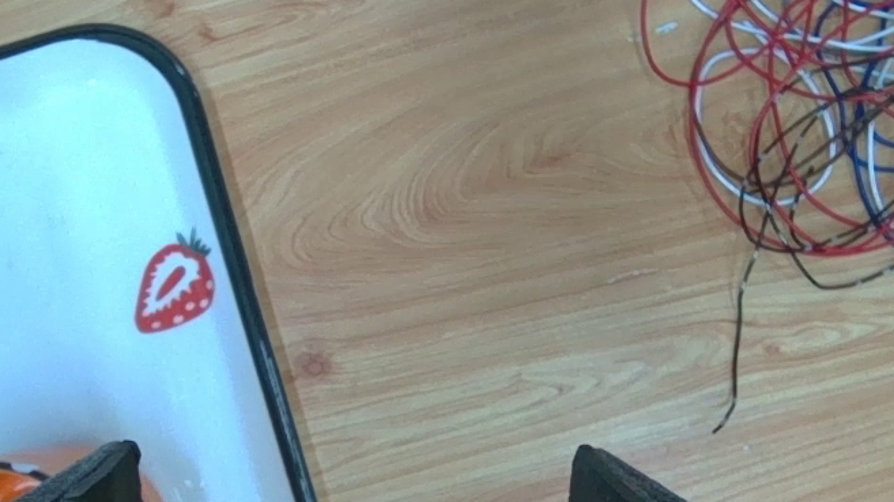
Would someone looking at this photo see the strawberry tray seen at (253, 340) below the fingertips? no
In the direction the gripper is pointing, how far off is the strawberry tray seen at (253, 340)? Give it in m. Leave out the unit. 0.144
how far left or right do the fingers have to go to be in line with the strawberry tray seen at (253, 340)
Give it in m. 0.042 left
